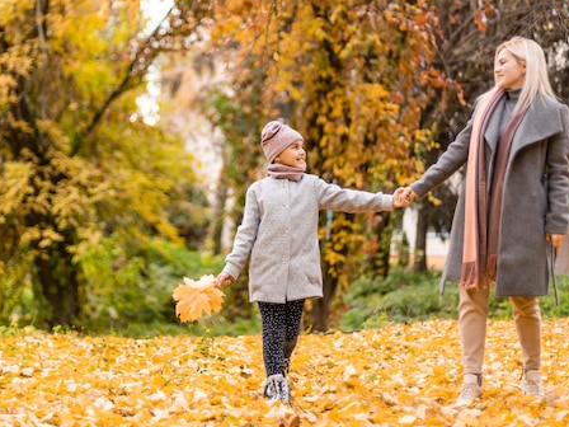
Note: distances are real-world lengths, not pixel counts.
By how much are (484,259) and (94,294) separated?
12.2 m

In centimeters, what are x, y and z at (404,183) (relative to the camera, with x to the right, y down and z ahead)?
(143, -36, 1101)

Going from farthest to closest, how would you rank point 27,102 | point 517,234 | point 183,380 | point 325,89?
point 27,102 > point 325,89 > point 183,380 > point 517,234

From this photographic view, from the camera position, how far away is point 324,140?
11.3 meters

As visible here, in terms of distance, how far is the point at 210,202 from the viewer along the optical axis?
100 ft

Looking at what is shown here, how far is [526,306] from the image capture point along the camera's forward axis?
189 inches

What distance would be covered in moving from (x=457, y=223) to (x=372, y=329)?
4849 mm

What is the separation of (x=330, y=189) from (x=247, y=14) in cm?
576

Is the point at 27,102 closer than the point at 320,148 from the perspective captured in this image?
No

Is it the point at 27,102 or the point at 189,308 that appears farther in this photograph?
the point at 27,102

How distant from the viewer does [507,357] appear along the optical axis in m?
6.93

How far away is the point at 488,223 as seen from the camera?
15.6ft

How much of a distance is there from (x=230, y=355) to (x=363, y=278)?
10.9 metres

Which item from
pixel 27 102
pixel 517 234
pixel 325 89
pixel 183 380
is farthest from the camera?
pixel 27 102

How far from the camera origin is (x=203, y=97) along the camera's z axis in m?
21.3

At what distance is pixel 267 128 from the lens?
5358 millimetres

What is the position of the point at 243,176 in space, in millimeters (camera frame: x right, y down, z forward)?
(-772, -702, 17377)

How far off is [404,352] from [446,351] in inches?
13.3

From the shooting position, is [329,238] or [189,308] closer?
[189,308]

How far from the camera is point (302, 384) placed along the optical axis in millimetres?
5889

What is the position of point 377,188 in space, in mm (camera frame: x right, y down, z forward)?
(1467, -389, 14508)

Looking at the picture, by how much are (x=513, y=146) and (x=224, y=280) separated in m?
1.72

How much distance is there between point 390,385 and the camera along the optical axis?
5.63 meters
